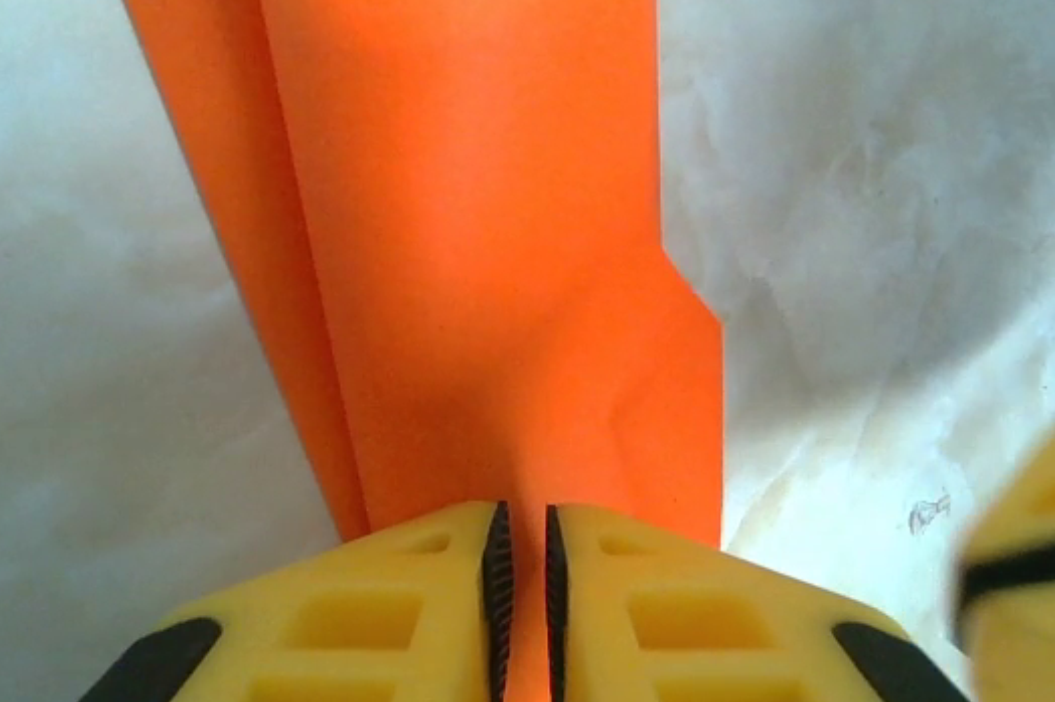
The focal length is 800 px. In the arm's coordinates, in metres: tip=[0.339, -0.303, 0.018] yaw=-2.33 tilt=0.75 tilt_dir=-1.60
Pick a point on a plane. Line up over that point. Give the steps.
Plane: pixel (472, 165)
Going straight down, the gripper lands at: (518, 538)
Gap right in the image: about -0.008 m
Gap up in the image: about 0.043 m
Image right, in the arm's axes = (cos(yaw), sin(yaw)) = (cos(-2.33), sin(-2.33)) = (-0.688, -0.725)
Image up, in the arm's axes = (-sin(yaw), cos(yaw)) = (0.725, -0.688)
Move = gap right * image right + gap up * image up = -0.008 * (-0.688, -0.725) + 0.043 * (0.725, -0.688) = (0.037, -0.024) m
Goal = tip + move = (0.339, -0.303) + (0.037, -0.024) = (0.376, -0.327) m
Length of the move = sqrt(0.037^2 + (-0.024)^2) = 0.044 m
Already lined up (within 0.02 m)? 0.044 >= 0.02, so no
